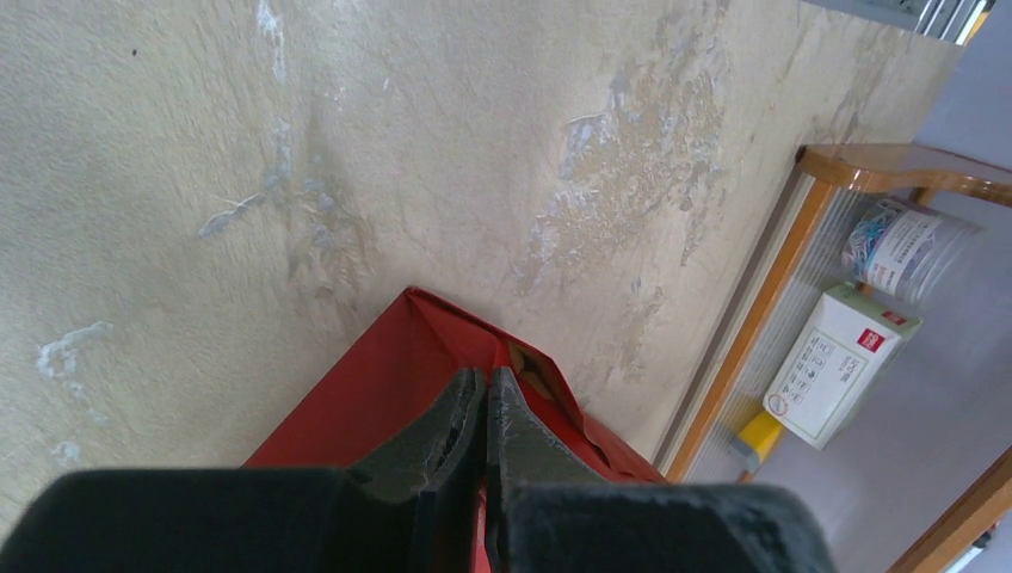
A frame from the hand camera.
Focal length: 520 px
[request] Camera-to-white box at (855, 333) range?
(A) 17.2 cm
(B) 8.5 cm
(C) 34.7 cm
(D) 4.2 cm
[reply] (C)
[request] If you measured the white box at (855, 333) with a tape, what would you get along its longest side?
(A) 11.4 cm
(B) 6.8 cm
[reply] (A)
